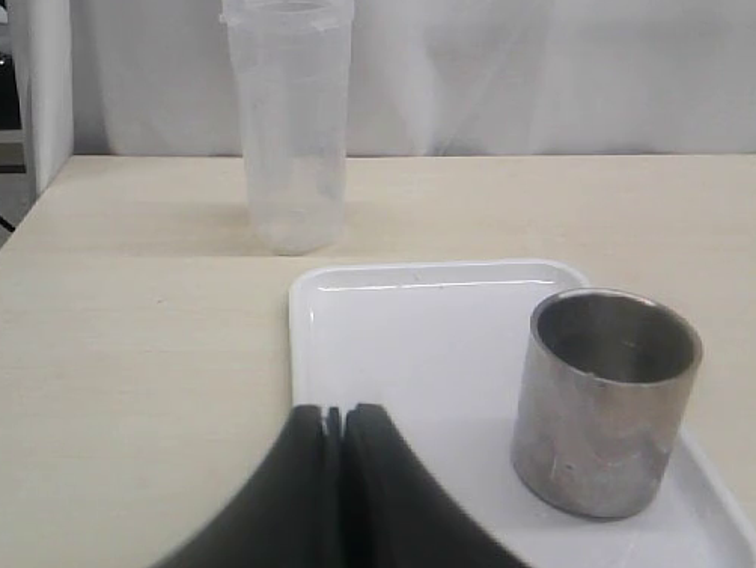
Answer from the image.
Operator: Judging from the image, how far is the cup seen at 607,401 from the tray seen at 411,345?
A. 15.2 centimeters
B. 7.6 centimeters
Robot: A
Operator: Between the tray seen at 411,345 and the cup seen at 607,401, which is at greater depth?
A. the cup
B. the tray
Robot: B
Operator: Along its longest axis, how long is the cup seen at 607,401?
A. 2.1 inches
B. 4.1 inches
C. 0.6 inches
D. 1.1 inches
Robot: B
